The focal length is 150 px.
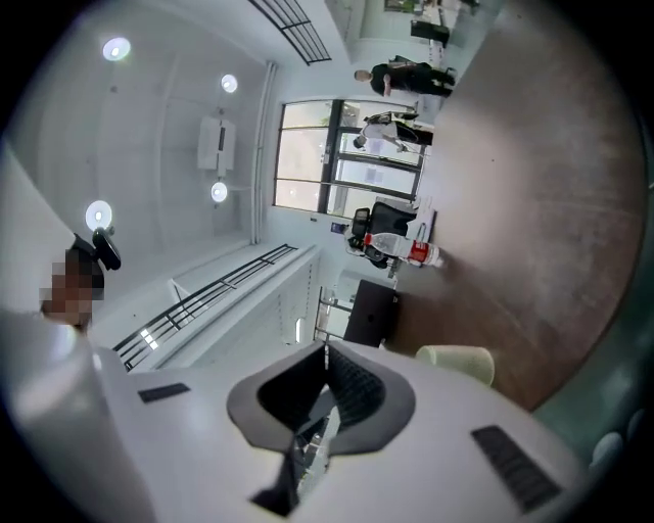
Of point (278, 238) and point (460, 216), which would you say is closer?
point (460, 216)

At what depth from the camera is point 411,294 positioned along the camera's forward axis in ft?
1.755

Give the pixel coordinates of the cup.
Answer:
(456, 365)

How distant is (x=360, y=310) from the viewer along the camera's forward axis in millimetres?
617

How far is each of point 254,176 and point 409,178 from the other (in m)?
4.286

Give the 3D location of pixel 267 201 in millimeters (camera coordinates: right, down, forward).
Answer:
(-2006, -2061, 4619)

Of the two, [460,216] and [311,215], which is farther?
[311,215]

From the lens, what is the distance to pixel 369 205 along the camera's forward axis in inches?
154.57

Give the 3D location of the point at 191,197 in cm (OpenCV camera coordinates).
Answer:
(-355.4, -174.7, 302.6)

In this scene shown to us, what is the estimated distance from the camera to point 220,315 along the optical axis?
187.6cm

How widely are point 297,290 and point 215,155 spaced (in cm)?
426.4

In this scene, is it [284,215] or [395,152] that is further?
[284,215]

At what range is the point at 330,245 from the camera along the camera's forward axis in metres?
4.402

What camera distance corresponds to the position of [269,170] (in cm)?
415.6

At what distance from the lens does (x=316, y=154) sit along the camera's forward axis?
3805 mm

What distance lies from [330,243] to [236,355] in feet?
11.492

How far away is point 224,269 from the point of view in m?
3.413

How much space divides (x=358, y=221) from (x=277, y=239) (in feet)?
12.532
